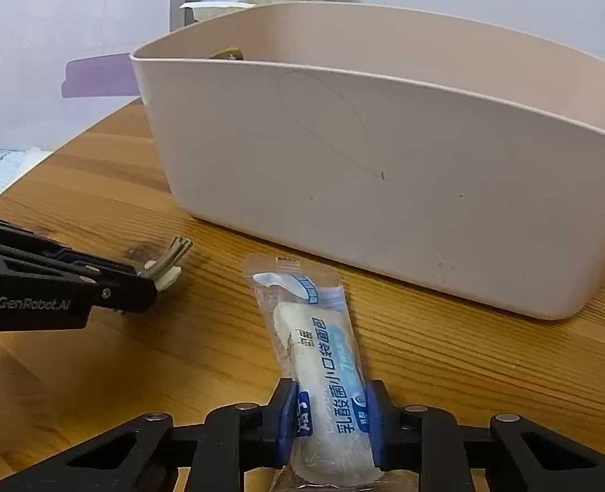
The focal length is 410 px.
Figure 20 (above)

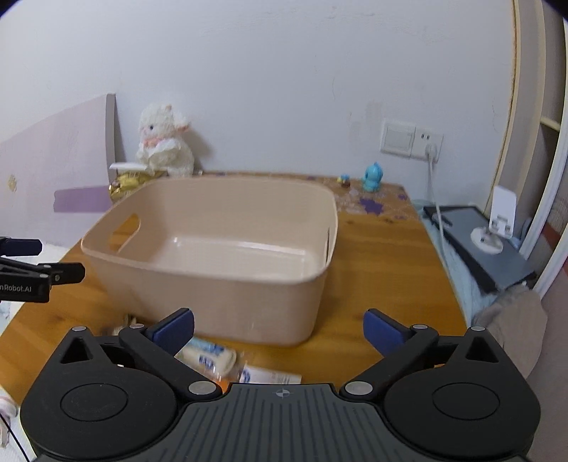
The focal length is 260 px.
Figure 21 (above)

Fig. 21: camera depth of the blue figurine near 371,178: 61.0cm
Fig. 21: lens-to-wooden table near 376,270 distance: 39.7cm
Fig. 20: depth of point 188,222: 28.2cm
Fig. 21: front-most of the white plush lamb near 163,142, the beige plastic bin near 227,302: the beige plastic bin
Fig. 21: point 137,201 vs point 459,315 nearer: point 459,315
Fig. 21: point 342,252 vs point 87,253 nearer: point 87,253
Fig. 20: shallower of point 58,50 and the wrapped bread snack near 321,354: the wrapped bread snack near 321,354
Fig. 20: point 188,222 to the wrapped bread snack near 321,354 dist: 17.1cm
